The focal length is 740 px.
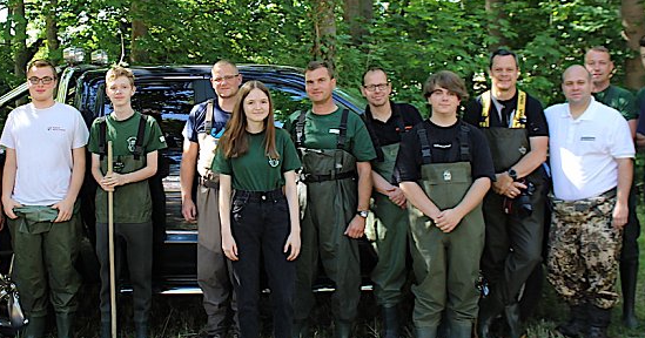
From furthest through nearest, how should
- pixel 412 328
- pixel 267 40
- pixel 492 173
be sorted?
pixel 267 40, pixel 412 328, pixel 492 173

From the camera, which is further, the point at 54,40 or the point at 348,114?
the point at 54,40

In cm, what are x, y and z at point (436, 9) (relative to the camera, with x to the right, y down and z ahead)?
(130, -183, 859)

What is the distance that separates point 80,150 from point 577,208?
2.95 meters

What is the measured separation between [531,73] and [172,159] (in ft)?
17.0

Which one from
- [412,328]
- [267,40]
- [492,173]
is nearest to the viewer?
[492,173]

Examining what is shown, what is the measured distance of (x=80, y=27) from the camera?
8620mm

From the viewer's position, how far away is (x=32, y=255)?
4261 mm

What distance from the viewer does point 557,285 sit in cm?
468

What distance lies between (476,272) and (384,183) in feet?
2.35

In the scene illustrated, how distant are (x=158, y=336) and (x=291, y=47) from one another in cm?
386

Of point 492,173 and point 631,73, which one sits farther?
point 631,73

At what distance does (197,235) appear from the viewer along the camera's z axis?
4.41 m

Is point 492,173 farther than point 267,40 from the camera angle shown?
No

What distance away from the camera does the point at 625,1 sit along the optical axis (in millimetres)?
8371

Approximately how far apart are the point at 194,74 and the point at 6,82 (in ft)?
20.9

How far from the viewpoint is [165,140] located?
4.53 metres

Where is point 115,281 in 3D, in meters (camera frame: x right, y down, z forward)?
(-1.24, 0.67, 4.36)

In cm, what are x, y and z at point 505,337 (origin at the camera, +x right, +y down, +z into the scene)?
(114, 105, 472)

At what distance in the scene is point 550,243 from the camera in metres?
4.63

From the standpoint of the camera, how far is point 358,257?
440 cm

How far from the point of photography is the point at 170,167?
4.61m

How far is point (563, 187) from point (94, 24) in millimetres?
5783
